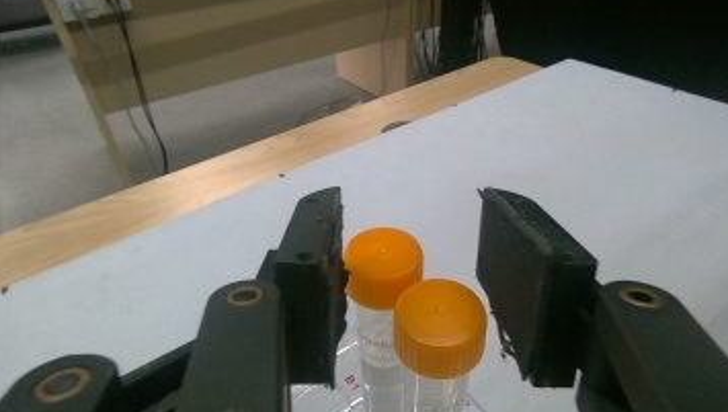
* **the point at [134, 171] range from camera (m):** 1.66
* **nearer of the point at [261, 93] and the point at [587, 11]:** point at [587, 11]
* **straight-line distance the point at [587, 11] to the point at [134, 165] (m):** 1.57
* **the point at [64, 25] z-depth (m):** 1.18
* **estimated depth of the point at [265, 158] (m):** 0.43
